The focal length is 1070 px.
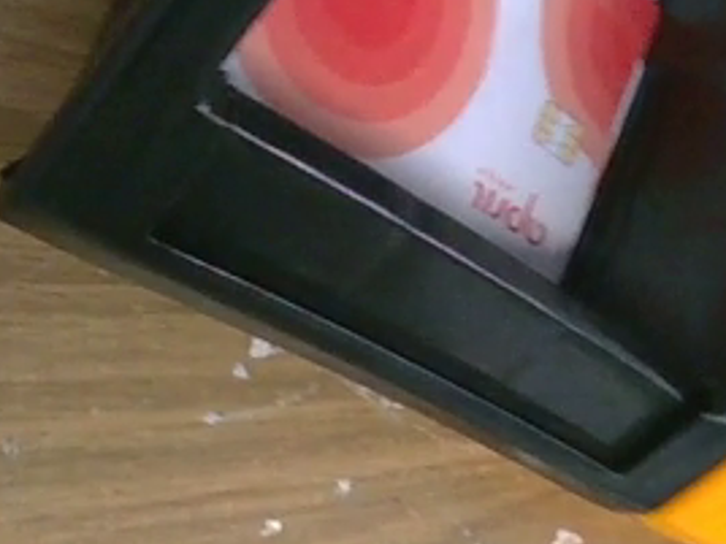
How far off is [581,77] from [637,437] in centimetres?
7.4

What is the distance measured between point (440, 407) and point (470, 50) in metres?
0.070

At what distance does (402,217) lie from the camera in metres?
0.136

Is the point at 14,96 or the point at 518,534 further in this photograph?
the point at 518,534

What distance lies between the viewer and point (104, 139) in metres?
0.119

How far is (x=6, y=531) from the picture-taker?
147 millimetres

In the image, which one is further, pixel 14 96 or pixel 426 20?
pixel 426 20

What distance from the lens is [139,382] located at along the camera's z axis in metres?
0.161

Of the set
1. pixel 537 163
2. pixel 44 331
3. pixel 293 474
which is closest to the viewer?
pixel 44 331

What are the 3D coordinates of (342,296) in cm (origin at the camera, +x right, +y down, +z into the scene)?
(-0.3, 0.3, 14.2)

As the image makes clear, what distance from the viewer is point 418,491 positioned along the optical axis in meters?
0.190

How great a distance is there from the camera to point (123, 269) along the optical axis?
132 mm

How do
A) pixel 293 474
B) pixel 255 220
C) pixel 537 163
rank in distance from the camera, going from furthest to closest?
pixel 537 163
pixel 293 474
pixel 255 220

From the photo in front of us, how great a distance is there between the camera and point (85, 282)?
15.7 cm

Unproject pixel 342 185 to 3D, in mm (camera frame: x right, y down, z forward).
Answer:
(-2, -10, 131)

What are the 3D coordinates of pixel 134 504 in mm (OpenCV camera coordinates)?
(-34, 35, 158)

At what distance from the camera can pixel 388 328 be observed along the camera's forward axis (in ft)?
0.483

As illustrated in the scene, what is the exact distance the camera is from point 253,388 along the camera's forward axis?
17.2 centimetres

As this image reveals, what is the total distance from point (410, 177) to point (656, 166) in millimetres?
53

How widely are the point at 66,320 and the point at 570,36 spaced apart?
0.361 ft

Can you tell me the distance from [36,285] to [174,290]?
1.12 inches

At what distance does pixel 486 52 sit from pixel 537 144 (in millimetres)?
20

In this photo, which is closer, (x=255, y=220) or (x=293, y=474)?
(x=255, y=220)
